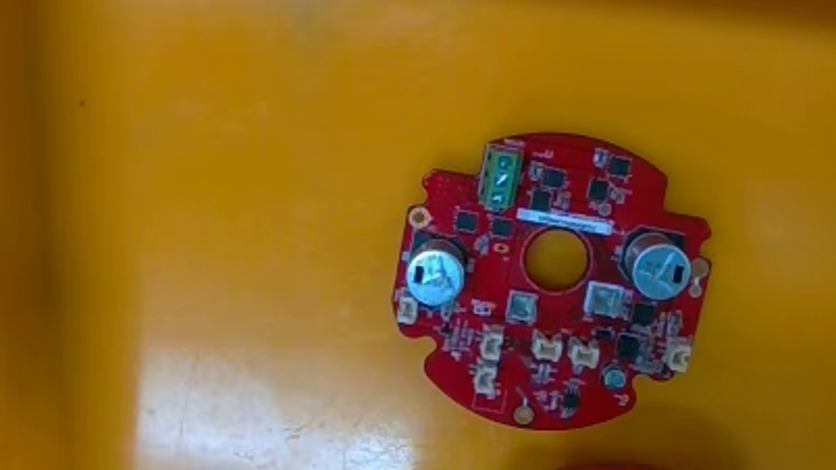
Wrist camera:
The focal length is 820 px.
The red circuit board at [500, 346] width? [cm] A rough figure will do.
From the image, the width of the red circuit board at [500, 346] is estimated at 9 cm.
